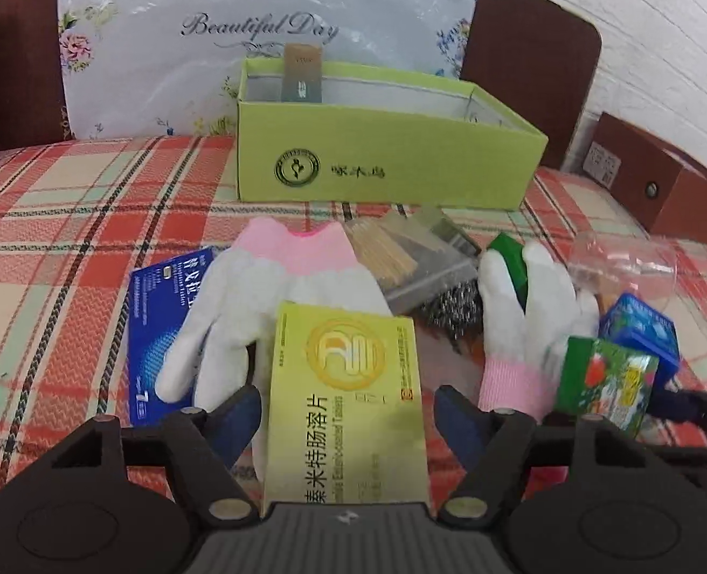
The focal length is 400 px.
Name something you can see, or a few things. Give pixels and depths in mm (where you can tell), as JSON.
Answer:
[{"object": "steel scourer", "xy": [446, 307], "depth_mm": 227}, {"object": "open lime-green shoe box", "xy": [385, 167], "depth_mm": 321}, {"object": "pink cuff", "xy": [288, 248]}, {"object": "blue packet", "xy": [159, 319], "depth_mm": 195}, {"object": "brown box", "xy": [671, 194], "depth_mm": 390}, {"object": "yellow medicine box", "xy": [347, 387], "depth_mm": 147}]

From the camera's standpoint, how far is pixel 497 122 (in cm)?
39.9

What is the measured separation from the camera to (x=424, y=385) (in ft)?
0.698

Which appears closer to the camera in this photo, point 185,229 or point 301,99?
point 185,229

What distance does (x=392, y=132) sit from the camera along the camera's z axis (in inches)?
11.71

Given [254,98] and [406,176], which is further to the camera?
[254,98]

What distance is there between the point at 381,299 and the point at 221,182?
20.4 centimetres

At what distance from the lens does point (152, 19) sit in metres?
0.324

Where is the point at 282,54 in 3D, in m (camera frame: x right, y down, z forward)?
(-0.077, -0.259, 0.387)

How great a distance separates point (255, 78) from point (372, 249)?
259 mm

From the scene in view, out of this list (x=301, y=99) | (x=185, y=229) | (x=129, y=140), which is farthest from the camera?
(x=129, y=140)

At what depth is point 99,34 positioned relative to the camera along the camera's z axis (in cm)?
31.4

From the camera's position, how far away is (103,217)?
0.275 metres

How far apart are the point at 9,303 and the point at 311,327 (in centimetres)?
21.8

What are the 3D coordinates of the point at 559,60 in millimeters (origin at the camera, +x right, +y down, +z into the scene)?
(277, -306, 424)

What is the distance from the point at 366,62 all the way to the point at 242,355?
0.380 m

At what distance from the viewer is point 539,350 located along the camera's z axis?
0.213 metres

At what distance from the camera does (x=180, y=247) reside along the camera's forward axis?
10.48 inches
